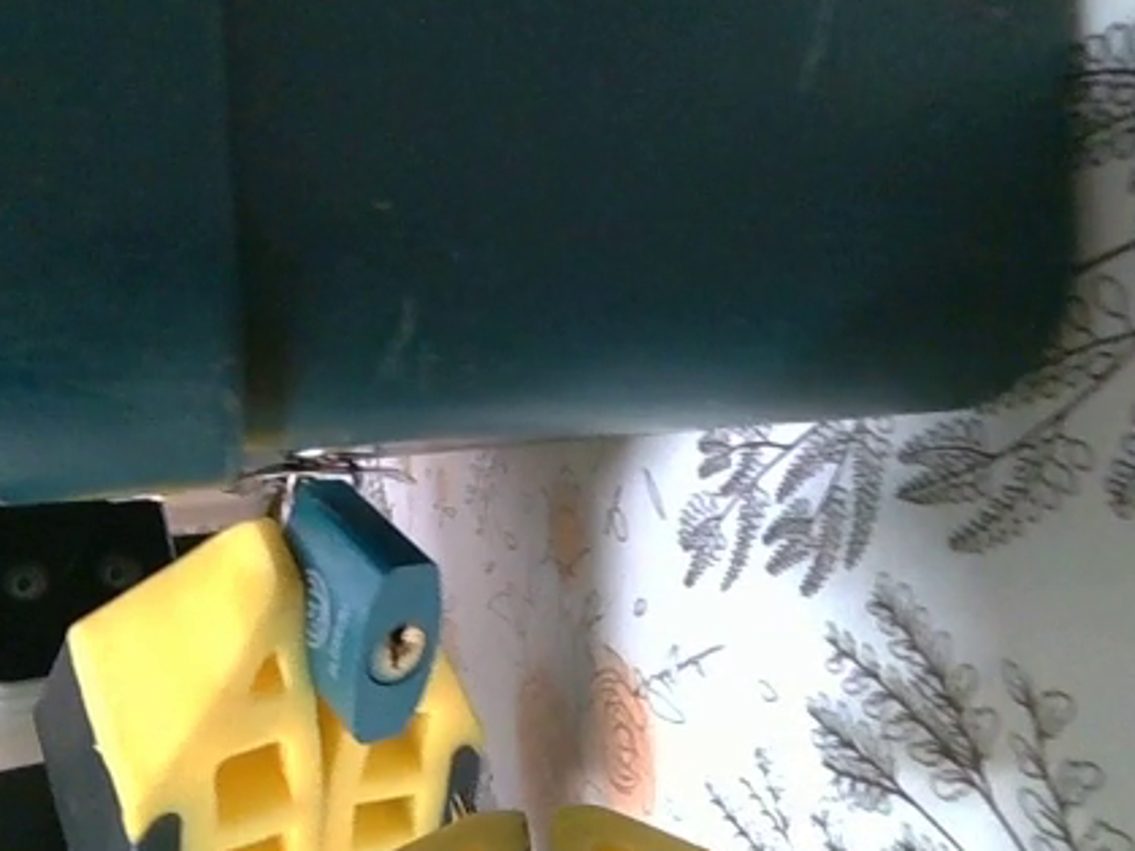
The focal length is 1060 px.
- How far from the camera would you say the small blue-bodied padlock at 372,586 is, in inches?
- I'd say 4.9 in.
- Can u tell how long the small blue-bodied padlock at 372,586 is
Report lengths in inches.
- Around 1.3 in long.
